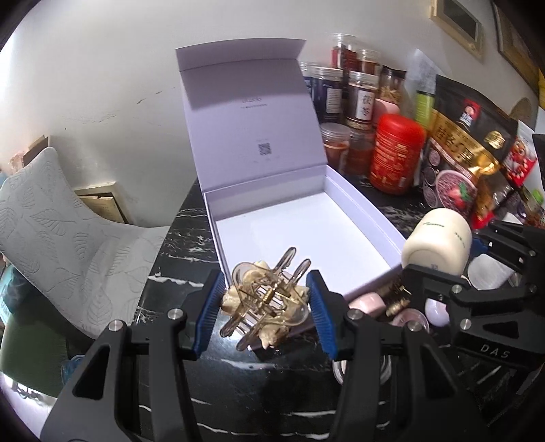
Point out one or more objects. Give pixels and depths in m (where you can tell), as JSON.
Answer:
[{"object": "grey cushioned chair", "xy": [51, 235]}, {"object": "open white gift box", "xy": [361, 201], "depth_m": 0.296}]

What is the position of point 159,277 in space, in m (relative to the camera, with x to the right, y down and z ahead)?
(-0.154, 0.086, 0.266)

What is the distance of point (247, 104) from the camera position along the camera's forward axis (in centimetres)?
30.7

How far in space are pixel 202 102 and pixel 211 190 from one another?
14.7cm

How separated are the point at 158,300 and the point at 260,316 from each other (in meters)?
0.209

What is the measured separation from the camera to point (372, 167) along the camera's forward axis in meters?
0.387

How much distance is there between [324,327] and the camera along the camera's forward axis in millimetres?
79

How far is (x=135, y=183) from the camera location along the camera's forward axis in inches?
25.65

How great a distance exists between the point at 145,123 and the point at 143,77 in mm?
146

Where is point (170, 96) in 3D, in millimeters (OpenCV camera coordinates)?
(-258, -329, 451)

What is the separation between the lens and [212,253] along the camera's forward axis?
298 mm

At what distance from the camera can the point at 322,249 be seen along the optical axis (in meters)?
0.292

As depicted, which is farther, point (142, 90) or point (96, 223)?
point (96, 223)

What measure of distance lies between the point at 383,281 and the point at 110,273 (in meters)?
0.777

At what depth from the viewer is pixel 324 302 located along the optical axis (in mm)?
87

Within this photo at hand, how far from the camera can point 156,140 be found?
21.40 inches

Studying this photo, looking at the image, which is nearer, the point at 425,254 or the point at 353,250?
the point at 425,254

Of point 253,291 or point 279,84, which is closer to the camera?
point 253,291
